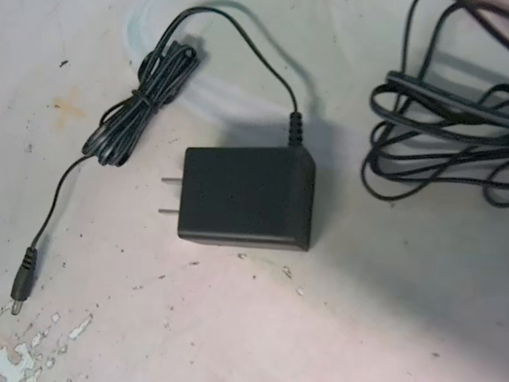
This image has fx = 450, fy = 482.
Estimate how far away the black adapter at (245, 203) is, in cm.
16.1
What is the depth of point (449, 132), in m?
0.164
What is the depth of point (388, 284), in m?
0.173
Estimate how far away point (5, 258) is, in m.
0.241
